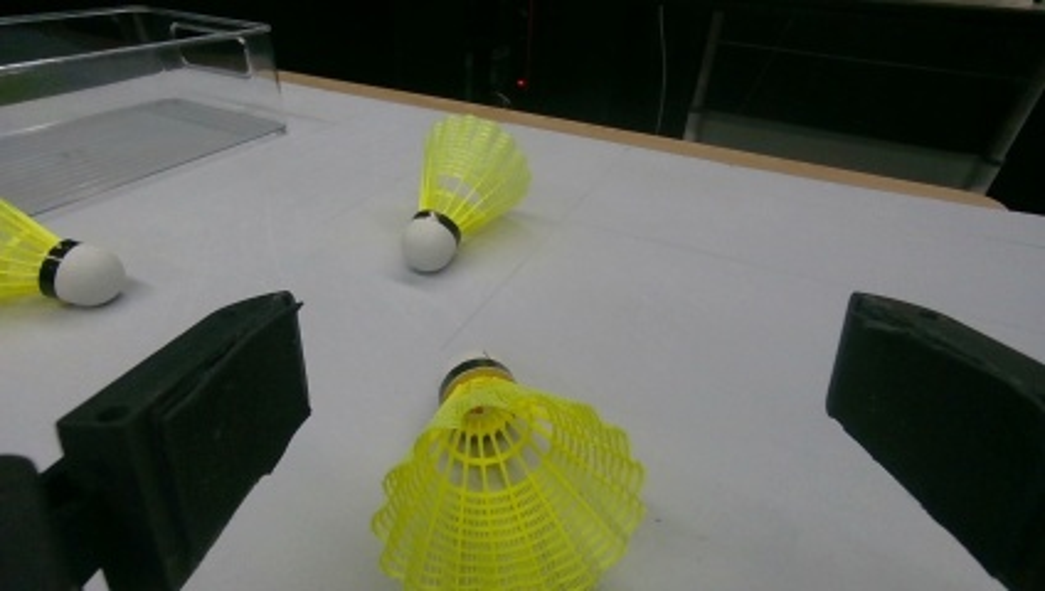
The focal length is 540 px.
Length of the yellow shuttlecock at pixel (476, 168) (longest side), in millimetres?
74 mm
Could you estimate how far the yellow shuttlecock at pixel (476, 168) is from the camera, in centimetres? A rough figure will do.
28 cm
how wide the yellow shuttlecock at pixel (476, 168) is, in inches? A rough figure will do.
2 in
